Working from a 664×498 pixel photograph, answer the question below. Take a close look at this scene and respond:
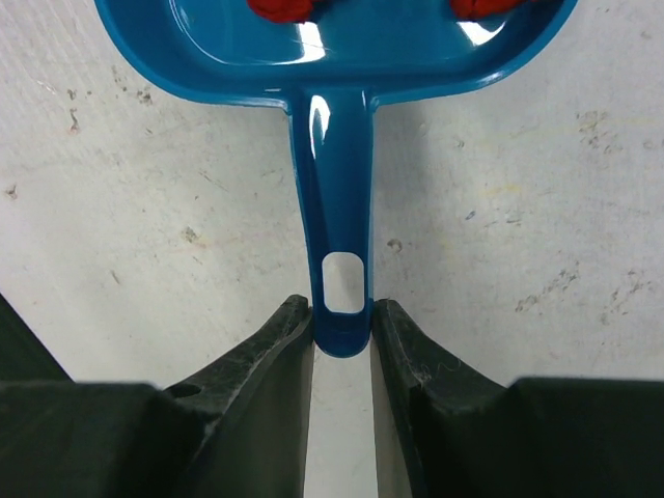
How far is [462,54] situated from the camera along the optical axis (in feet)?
0.414

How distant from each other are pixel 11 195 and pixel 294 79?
129 mm

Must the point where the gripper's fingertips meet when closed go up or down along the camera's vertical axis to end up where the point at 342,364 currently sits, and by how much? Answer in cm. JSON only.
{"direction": "down", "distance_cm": 3.7}

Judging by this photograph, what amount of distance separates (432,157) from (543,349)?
10.9 cm

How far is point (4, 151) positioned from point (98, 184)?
35 millimetres

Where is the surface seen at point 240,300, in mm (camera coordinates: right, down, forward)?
(-40, 23, 200)

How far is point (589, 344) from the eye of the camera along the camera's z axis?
0.199 meters

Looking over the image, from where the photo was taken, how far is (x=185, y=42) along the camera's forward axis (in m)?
0.128

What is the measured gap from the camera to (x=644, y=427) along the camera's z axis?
0.099ft

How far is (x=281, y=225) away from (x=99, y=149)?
2.83 inches

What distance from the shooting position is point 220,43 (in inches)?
5.07

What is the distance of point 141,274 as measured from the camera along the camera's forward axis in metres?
0.196

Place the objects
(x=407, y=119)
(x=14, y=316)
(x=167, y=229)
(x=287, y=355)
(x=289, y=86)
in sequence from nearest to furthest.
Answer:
(x=287, y=355), (x=289, y=86), (x=407, y=119), (x=167, y=229), (x=14, y=316)

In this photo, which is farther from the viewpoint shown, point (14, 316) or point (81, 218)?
point (14, 316)

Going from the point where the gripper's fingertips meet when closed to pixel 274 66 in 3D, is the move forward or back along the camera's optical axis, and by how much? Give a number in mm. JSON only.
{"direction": "back", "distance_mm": 20}

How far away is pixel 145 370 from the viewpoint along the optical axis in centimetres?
22.6

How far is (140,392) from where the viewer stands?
0.037 metres

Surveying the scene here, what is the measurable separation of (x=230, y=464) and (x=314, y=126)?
87 millimetres

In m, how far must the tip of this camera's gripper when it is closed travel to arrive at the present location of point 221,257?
0.064

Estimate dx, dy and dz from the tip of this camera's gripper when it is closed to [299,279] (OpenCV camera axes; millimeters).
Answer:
(-17, -5, 42)

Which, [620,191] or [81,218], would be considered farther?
[81,218]

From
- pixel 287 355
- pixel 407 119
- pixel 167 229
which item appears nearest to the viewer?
pixel 287 355

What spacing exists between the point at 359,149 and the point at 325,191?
15 mm

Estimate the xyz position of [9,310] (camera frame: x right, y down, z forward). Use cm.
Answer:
(-14.8, 2.8, 21.2)

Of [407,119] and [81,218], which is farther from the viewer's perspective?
[81,218]

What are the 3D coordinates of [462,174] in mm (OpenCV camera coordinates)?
(48, -27, 163)

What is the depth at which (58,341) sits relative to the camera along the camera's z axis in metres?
0.220
